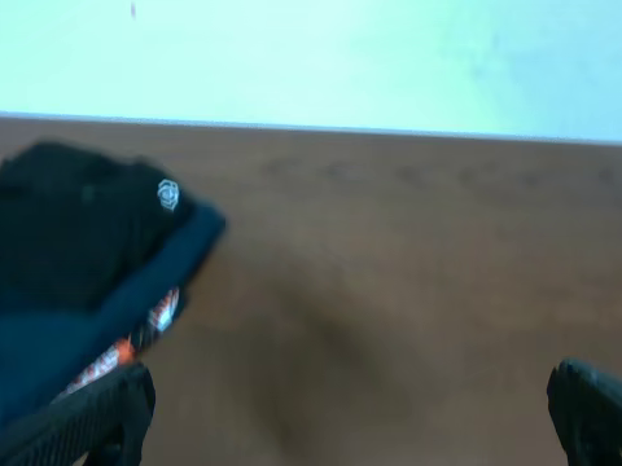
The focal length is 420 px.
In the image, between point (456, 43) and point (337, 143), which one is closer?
point (456, 43)

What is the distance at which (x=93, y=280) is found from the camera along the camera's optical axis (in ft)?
1.186

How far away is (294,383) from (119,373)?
0.349 m

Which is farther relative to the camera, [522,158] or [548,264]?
[522,158]

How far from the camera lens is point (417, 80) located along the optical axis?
615mm

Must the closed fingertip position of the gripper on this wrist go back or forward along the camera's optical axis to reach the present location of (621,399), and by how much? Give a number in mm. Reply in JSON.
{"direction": "back", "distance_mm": 28}

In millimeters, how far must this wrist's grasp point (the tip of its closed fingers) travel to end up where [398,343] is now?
368

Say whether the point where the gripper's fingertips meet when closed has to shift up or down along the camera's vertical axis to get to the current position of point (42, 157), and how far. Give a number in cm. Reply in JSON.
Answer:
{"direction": "up", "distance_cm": 10.9}

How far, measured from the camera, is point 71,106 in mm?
654

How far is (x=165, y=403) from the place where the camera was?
403 millimetres

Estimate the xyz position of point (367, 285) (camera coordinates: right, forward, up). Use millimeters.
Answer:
(67, 489, -61)

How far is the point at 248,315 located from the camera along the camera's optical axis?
1.516 ft

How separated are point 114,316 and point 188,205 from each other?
13.6 centimetres

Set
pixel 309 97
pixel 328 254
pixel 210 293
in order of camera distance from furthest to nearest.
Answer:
pixel 309 97, pixel 328 254, pixel 210 293

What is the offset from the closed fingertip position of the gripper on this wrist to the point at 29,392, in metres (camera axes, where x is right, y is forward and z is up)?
(-0.214, 0.234, -0.083)

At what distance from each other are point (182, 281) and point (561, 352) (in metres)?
0.431

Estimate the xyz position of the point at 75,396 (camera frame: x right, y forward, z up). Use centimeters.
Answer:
(-4.1, 7.7, -2.9)

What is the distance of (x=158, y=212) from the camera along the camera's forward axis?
413 mm

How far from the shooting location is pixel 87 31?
0.568m

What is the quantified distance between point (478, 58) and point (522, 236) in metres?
0.265

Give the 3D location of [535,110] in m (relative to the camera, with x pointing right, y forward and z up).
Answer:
(0.367, 0.651, 0.201)

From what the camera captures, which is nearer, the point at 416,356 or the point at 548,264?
the point at 416,356

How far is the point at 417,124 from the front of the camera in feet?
2.215

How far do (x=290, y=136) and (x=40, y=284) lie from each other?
407mm

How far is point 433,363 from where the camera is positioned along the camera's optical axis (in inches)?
16.91

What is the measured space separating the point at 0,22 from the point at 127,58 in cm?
14.3

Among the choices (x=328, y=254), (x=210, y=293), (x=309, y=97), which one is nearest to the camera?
(x=210, y=293)
